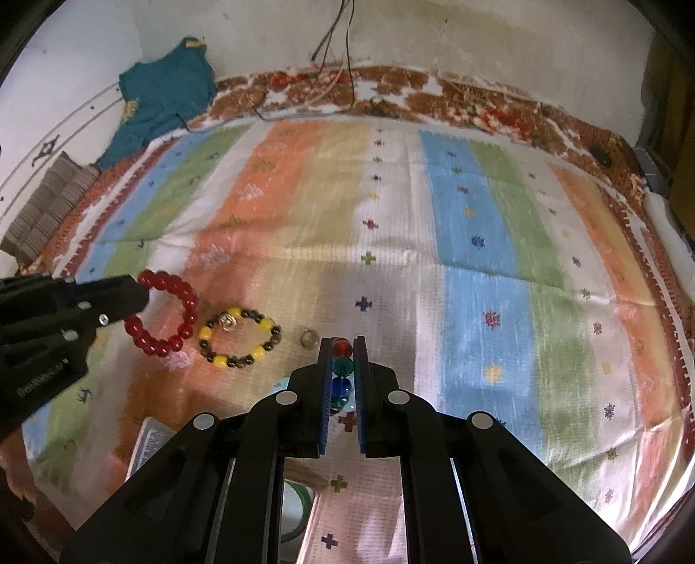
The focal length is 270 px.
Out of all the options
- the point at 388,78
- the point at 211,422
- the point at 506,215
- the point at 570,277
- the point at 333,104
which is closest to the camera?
the point at 211,422

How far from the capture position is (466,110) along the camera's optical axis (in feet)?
1.857

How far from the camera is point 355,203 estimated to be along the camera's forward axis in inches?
13.97

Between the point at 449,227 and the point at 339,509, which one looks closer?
the point at 339,509

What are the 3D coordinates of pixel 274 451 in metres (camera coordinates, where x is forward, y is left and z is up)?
(0.057, 0.019, -0.043)

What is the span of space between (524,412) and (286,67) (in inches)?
43.12

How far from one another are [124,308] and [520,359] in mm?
333

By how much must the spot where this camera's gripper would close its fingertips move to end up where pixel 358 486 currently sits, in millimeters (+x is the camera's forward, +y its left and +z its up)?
(40, -9, -128)

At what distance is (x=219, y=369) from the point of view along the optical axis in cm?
23.3

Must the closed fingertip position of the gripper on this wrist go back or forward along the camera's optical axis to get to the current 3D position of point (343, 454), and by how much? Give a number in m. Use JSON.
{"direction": "forward", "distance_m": 0.062}

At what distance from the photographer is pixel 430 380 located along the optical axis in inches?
8.82

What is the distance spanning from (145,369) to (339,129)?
53.5 cm

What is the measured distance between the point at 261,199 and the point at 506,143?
578mm

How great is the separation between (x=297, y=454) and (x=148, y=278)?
5.56 inches

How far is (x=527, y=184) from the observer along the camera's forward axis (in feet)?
1.338

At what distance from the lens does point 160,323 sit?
25.0 cm

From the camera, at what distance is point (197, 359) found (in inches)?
9.27

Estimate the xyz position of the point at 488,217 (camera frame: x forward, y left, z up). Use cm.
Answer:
(34.5, -20.7, 9.7)

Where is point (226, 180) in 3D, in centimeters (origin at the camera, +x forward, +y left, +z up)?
(40.2, 20.7, 17.7)

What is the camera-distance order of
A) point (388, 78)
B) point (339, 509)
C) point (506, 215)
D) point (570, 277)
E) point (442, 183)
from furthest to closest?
point (388, 78) → point (442, 183) → point (506, 215) → point (570, 277) → point (339, 509)

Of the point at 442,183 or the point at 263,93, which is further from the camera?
the point at 263,93

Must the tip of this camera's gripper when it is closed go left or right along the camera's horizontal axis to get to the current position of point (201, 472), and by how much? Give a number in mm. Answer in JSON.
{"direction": "left", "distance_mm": 37}

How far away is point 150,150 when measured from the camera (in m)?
0.522

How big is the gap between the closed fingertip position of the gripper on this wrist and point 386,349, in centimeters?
12.1

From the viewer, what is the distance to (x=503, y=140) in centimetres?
51.0

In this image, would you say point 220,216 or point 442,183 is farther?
point 442,183

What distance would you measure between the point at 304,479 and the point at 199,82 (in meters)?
1.088
